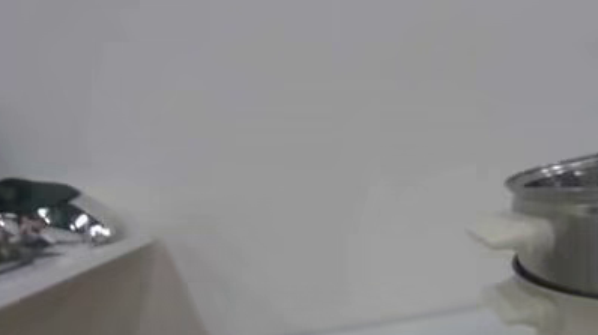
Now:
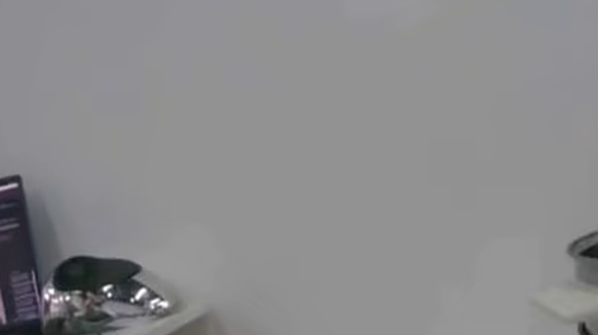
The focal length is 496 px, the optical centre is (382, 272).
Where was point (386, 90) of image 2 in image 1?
[343, 13]
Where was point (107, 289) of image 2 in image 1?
[43, 213]
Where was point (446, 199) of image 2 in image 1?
[401, 133]
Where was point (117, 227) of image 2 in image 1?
[54, 149]
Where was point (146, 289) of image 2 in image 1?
[86, 215]
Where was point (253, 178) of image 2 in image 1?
[200, 101]
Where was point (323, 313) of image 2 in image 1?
[273, 246]
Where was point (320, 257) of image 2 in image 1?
[271, 189]
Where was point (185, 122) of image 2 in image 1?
[126, 36]
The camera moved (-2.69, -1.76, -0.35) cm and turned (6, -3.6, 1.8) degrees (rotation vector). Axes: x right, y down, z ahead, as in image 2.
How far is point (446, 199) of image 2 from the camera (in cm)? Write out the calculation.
Same point in image 1: (401, 133)
Lens distortion: small
With the camera's turn undone = (401, 133) rotated by (-6, 3.6, -1.8) degrees = (428, 186)
Disparity in x = 428 - 446 = -18 px
Pixels from centre = 428 - 382 = 46 px
Depth = (focal length * move right - pixels from centre * move ahead) / disparity = (496 * (-2.69) - 46 * (-0.35)) / (-18) = (-1334.24 - (-16.1)) / (-18) = -1318.14 / (-18) = 73.2 cm
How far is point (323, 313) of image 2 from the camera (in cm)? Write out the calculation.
Same point in image 1: (273, 246)
Lens distortion: small
With the camera's turn undone = (273, 246) rotated by (-6, 3.6, -1.8) degrees = (305, 301)
Disparity in x = 305 - 323 = -18 px
Pixels from centre = 305 - 382 = -77 px
Depth = (focal length * move right - pixels from centre * move ahead) / disparity = (496 * (-2.69) - (-77) * (-0.35)) / (-18) = (-1334.24 - 26.95) / (-18) = -1361.19 / (-18) = 75.6 cm
